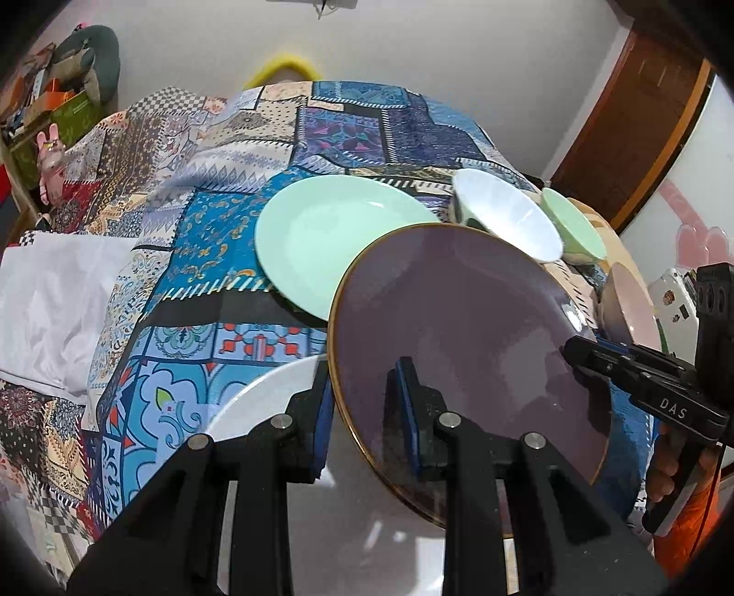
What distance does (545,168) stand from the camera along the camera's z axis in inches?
74.75

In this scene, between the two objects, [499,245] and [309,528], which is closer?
[309,528]

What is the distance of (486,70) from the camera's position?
1142mm

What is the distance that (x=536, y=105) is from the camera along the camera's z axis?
53.45 inches

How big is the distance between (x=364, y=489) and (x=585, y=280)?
37.7cm

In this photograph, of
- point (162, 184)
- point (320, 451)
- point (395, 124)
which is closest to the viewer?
point (320, 451)

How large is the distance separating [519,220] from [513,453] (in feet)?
1.022

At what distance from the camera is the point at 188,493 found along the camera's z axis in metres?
0.044

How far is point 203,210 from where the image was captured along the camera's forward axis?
1.130ft

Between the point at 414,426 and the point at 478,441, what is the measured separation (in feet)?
0.065

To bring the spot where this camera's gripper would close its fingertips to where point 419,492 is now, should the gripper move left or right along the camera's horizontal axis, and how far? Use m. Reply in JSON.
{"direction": "right", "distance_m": 0.020}

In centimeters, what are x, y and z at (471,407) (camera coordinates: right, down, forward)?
(5.2, 5.5, 12.6)

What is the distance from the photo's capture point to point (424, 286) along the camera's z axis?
0.513 ft

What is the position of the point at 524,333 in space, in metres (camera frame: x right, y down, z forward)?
(0.101, 0.024, 0.163)

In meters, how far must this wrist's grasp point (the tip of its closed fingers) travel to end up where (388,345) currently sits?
0.015

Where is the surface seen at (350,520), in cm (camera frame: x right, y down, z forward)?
(-1.0, 12.5, 12.1)

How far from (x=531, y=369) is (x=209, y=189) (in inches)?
18.23

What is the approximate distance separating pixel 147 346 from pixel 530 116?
7.383 feet

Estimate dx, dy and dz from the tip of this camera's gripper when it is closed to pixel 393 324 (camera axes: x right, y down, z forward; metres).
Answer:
(0.013, -0.021, 0.008)

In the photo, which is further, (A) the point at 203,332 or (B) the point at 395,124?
(B) the point at 395,124

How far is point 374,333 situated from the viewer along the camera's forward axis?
0.431ft

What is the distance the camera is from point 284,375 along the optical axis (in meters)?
0.153

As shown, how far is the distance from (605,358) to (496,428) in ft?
0.305

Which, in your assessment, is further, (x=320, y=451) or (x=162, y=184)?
(x=162, y=184)

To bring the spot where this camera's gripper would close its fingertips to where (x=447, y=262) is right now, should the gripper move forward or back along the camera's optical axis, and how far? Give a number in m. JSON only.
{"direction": "forward", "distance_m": 0.038}

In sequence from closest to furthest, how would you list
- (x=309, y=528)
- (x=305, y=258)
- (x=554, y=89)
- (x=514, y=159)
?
(x=309, y=528) < (x=305, y=258) < (x=554, y=89) < (x=514, y=159)

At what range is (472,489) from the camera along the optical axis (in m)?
0.050
